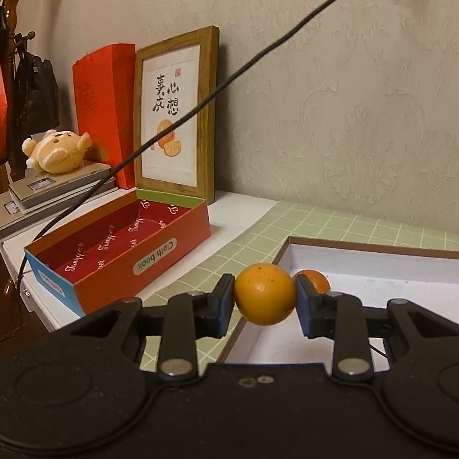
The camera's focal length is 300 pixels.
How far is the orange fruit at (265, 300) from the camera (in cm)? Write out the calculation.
Actual size ≈ 3.1 cm
Edges: (265, 263), (265, 325)
Size in the image = 325 - 263 = 62 px
Distance = focal length * actual size / size in the image = 300 * 3.1 / 62 = 15.0 cm
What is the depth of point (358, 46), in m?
0.42
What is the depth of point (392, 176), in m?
0.47
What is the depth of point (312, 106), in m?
0.50
